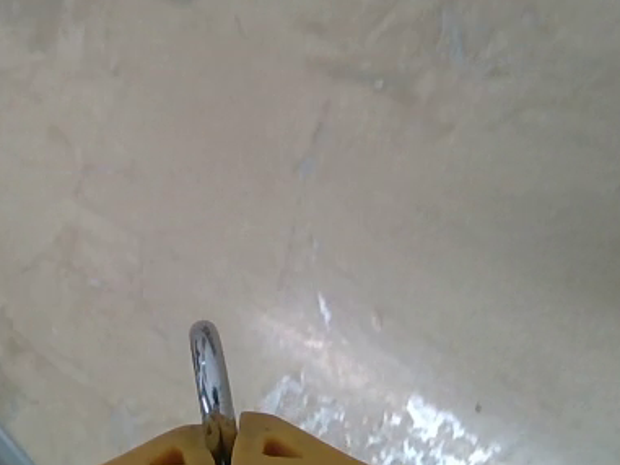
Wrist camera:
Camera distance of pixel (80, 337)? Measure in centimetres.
26.5 cm.
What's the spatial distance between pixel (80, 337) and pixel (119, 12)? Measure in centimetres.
It comes to 13.7 cm.
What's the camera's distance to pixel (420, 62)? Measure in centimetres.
Estimated at 18.3 cm.
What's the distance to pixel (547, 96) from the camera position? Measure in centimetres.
16.6 cm or so.
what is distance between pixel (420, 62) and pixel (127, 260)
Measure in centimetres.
About 13.5 cm.
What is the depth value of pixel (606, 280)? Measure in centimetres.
I'd estimate 15.9 cm.
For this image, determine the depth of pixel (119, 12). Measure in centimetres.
The camera is 25.1 cm from pixel (119, 12).
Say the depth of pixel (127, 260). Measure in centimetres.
Looks like 24.8 cm.
